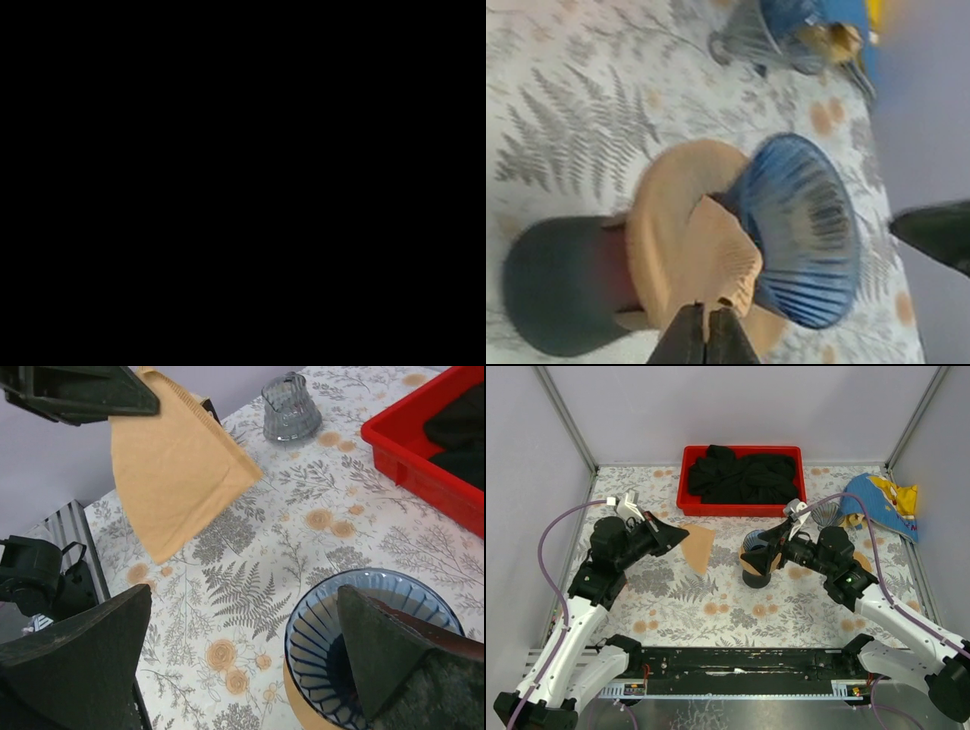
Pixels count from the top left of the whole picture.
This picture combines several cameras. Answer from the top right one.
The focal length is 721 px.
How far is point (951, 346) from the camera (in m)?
0.893
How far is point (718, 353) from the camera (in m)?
0.113
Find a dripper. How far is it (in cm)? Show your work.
Position in the image: (807, 229)
Endpoints: (768, 139), (829, 326)
Size in pixels = sqrt((829 - 768)**2 + (326 - 139)**2) = 197 px
Physical size ~ 9.7 cm
Depth = focal length * physical size / size in pixels = 721 * 9.7 / 197 = 35.5 cm
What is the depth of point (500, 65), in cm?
46.7
